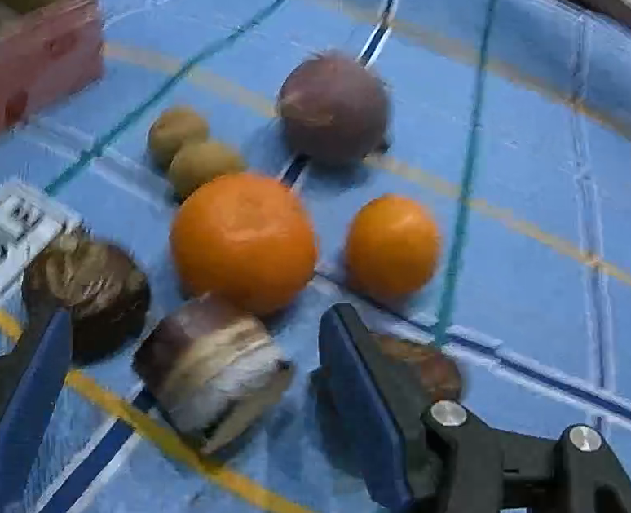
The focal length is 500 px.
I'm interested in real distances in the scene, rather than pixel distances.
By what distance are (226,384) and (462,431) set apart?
0.057 meters

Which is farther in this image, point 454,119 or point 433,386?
point 454,119

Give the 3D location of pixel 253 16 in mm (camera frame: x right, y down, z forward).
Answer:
(-37, -161, 309)

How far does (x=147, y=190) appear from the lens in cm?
18.7

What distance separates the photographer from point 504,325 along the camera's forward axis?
0.186m

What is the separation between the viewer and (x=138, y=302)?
0.139m

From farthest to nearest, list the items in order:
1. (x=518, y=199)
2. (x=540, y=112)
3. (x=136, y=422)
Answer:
(x=540, y=112)
(x=518, y=199)
(x=136, y=422)

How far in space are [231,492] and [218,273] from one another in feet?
0.208

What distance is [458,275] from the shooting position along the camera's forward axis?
19.7 centimetres

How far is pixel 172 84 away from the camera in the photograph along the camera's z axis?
235 millimetres

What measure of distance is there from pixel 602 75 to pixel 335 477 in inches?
13.25

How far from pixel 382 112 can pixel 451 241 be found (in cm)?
6.1

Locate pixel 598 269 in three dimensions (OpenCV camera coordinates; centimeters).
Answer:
(14.3, 1.2, 22.1)

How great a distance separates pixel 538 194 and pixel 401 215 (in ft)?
0.393

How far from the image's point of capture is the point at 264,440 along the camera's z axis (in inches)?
5.43

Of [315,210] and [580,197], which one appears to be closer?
[315,210]

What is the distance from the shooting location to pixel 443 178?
0.778ft

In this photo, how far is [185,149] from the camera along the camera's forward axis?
181mm

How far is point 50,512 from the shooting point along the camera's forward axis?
0.105 metres

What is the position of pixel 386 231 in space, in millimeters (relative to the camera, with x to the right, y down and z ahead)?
(24, -8, 169)

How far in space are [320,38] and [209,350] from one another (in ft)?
0.818

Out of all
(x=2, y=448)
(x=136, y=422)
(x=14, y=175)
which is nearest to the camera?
(x=2, y=448)

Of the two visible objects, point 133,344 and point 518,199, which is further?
point 518,199
